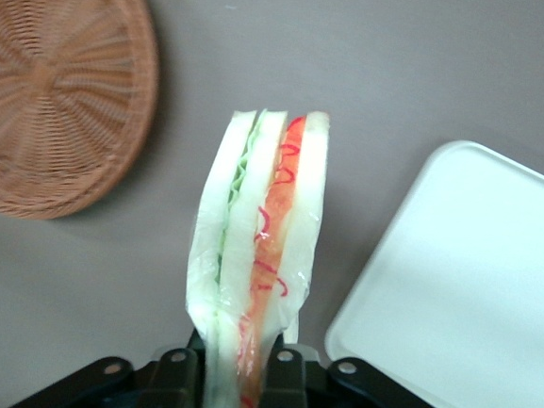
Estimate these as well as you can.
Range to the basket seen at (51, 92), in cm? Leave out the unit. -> 39.0
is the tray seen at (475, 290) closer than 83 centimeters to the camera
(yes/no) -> Yes
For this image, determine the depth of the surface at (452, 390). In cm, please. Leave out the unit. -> 38.0
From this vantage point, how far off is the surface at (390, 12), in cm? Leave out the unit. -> 34.1
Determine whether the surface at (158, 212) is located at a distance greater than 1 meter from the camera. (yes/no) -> No
